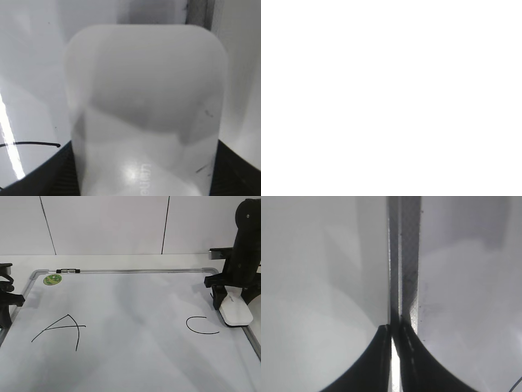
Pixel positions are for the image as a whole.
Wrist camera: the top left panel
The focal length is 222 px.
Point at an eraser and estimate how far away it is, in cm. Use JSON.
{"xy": [145, 105], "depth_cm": 8.4}
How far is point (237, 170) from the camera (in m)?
0.082
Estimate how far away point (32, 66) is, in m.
0.128
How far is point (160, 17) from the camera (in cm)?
11.9
